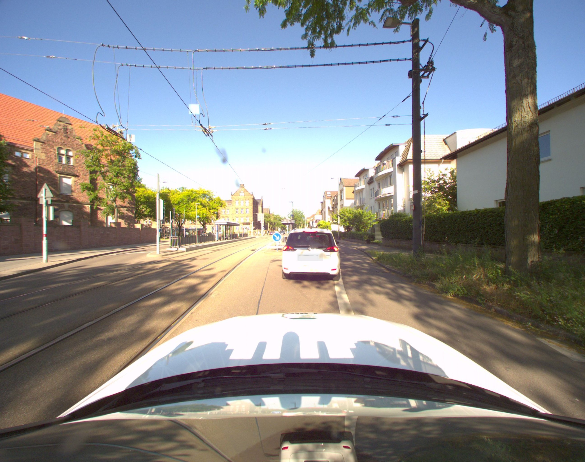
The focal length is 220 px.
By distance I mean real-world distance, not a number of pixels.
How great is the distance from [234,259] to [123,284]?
6055mm

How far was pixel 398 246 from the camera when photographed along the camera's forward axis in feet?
54.0

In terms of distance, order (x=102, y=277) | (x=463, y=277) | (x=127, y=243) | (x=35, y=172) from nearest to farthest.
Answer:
(x=463, y=277)
(x=102, y=277)
(x=127, y=243)
(x=35, y=172)

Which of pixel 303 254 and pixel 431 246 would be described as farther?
pixel 431 246

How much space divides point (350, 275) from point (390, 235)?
11.5 m

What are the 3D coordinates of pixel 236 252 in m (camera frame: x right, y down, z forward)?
(-4.64, 1.71, 16.91)

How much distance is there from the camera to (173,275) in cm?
792

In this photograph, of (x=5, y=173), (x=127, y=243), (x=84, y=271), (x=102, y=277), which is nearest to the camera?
(x=102, y=277)

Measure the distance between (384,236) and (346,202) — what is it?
31.8m

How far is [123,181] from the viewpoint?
37.3 m

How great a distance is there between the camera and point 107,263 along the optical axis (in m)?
11.6

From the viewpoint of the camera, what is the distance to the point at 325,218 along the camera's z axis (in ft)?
225

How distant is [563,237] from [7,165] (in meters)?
33.1

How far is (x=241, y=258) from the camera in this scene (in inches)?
493

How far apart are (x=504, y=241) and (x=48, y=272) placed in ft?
51.5

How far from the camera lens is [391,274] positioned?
778 centimetres

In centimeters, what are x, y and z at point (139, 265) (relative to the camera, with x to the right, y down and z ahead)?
(-768, 175, 1071)

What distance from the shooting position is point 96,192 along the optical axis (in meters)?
30.4

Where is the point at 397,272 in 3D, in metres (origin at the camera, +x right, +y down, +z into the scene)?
(3.70, 1.54, 8.05)

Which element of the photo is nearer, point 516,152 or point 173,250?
point 516,152

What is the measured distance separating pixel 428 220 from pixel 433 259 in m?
6.46

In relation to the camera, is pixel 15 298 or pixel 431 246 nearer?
pixel 15 298

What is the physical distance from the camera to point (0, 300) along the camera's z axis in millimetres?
5403
